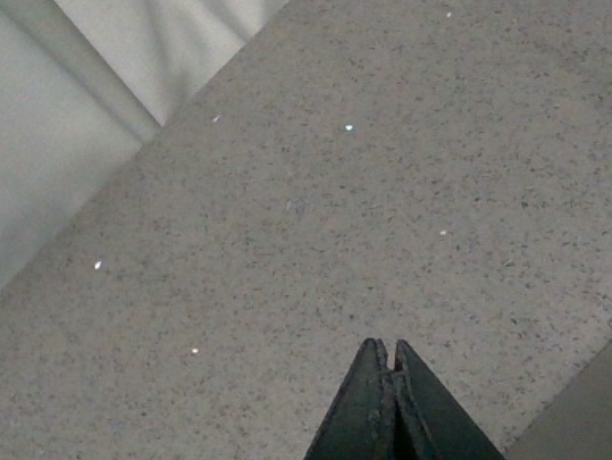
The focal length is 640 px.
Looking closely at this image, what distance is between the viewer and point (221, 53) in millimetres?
514

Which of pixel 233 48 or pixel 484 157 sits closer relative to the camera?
pixel 484 157

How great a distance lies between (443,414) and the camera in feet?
0.258

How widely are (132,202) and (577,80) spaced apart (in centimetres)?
31.7

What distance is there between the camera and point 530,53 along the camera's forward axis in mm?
374

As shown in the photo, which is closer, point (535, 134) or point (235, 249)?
point (535, 134)

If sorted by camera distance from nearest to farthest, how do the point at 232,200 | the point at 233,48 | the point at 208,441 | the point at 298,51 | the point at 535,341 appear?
1. the point at 535,341
2. the point at 208,441
3. the point at 232,200
4. the point at 298,51
5. the point at 233,48

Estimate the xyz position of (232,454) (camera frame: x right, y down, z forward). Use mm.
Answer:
(-39, 119, 333)

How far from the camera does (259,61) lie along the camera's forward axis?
1.617 feet

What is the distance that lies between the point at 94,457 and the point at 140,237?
6.02 inches

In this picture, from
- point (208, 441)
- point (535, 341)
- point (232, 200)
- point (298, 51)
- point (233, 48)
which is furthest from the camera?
point (233, 48)

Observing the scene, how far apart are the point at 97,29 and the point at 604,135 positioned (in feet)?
1.084

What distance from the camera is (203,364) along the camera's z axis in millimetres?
372

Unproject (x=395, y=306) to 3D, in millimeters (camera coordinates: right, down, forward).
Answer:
(47, 41, 332)

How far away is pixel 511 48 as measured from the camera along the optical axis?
382mm

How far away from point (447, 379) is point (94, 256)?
0.935ft

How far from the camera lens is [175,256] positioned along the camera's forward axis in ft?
1.405

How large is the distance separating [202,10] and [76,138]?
0.138 metres

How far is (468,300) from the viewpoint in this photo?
0.314 metres

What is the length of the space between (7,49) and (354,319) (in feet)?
0.928

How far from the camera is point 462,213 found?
341mm

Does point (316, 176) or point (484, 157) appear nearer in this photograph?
point (484, 157)

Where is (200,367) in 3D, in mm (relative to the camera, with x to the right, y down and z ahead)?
(-62, 81, 372)
